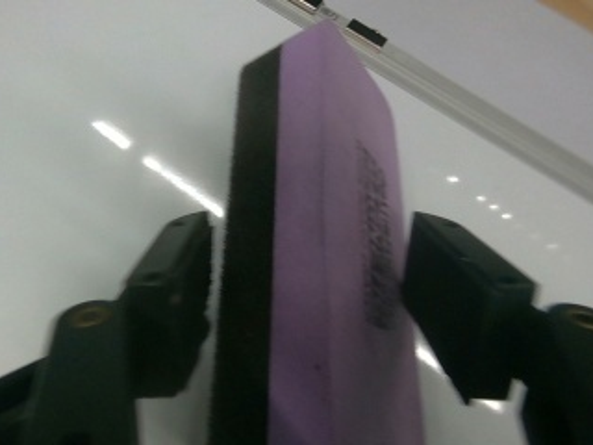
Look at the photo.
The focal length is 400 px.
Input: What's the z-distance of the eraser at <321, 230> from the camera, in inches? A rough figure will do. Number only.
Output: 3
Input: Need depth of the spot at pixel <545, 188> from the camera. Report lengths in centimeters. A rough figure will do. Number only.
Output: 17
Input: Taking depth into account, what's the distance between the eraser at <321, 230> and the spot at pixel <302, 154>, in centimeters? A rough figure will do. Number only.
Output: 2
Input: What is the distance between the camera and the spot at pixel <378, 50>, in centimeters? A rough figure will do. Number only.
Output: 18
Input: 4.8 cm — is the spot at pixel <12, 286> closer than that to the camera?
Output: No.
